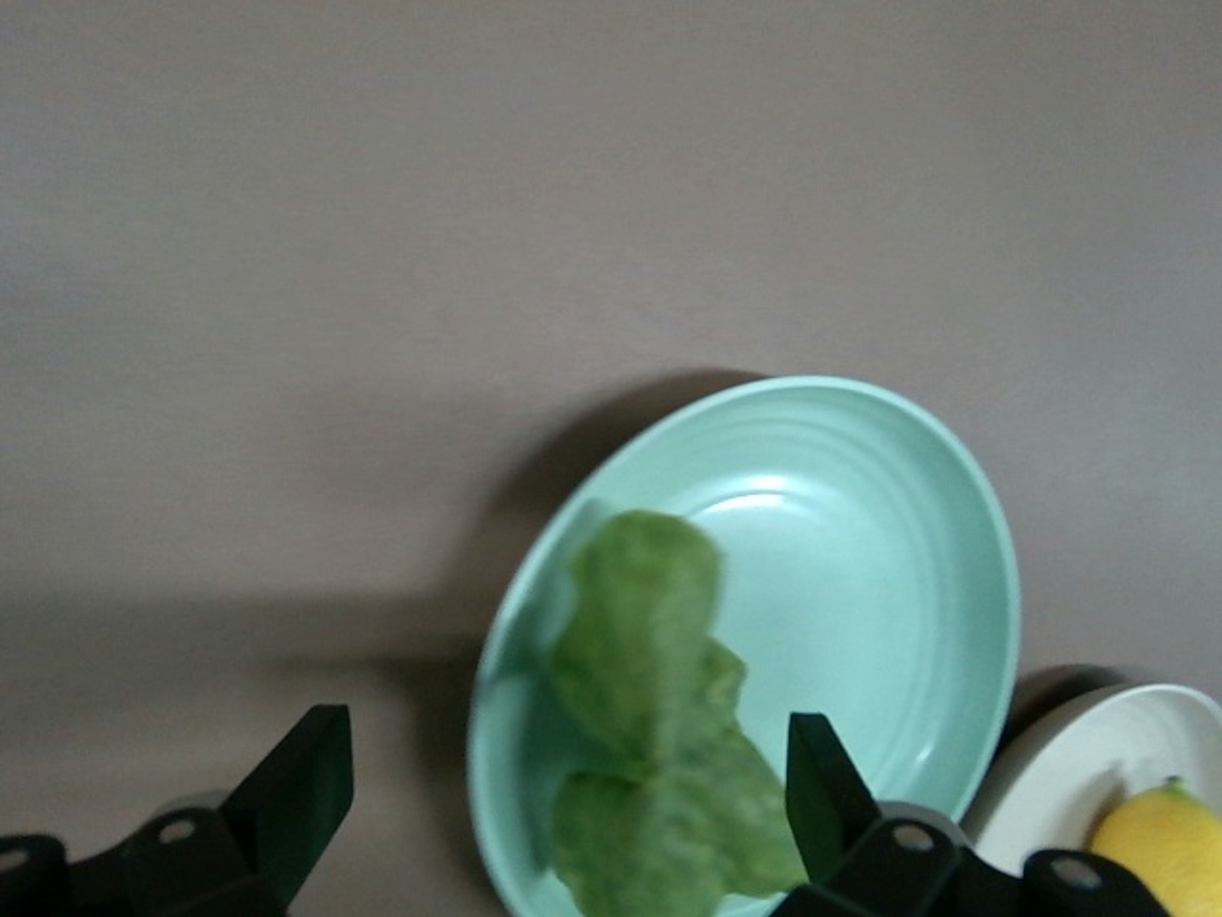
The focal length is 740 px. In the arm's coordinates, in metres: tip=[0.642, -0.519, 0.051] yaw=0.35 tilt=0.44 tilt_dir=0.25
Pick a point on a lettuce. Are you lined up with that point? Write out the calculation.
Lettuce: at (676, 830)
Where the gripper would land: (518, 682)
Offset right in the image ≈ 0.025 m
Offset up in the image ≈ -0.025 m
Image right, in the arm's axes = (cos(yaw), sin(yaw)) = (cos(0.35), sin(0.35)) = (0.939, 0.343)
Image up, in the arm's axes = (-sin(yaw), cos(yaw)) = (-0.343, 0.939)
Move = offset right * image right + offset up * image up = 0.025 * (0.939, 0.343) + (-0.025) * (-0.343, 0.939) = (0.032, -0.015) m
Goal = tip + move = (0.642, -0.519) + (0.032, -0.015) = (0.674, -0.534) m
Distance to move = sqrt(0.032^2 + (-0.015)^2) = 0.035 m
Lined up (within 0.02 m)? 0.035 >= 0.02, so no
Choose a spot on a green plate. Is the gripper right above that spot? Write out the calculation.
Green plate: at (854, 520)
Where the gripper would land: (518, 682)
Offset right in the image ≈ 0.120 m
Offset up in the image ≈ 0.031 m
Image right, in the arm's axes = (cos(yaw), sin(yaw)) = (cos(0.35), sin(0.35)) = (0.939, 0.343)
Image up, in the arm's axes = (-sin(yaw), cos(yaw)) = (-0.343, 0.939)
Move = offset right * image right + offset up * image up = 0.120 * (0.939, 0.343) + 0.031 * (-0.343, 0.939) = (0.102, 0.070) m
Goal = tip + move = (0.642, -0.519) + (0.102, 0.070) = (0.744, -0.449) m
Distance to move = sqrt(0.102^2 + 0.070^2) = 0.124 m
Lined up (within 0.02 m)? 0.124 >= 0.02, so no
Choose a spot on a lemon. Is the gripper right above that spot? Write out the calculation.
Lemon: at (1159, 831)
Where the gripper would land: (518, 682)
Offset right in the image ≈ 0.280 m
Offset up in the image ≈ -0.119 m
Image right, in the arm's axes = (cos(yaw), sin(yaw)) = (cos(0.35), sin(0.35)) = (0.939, 0.343)
Image up, in the arm's axes = (-sin(yaw), cos(yaw)) = (-0.343, 0.939)
Move = offset right * image right + offset up * image up = 0.280 * (0.939, 0.343) + (-0.119) * (-0.343, 0.939) = (0.304, -0.016) m
Goal = tip + move = (0.642, -0.519) + (0.304, -0.016) = (0.946, -0.535) m
Distance to move = sqrt(0.304^2 + (-0.016)^2) = 0.304 m
Lined up (within 0.02 m)? 0.304 >= 0.02, so no
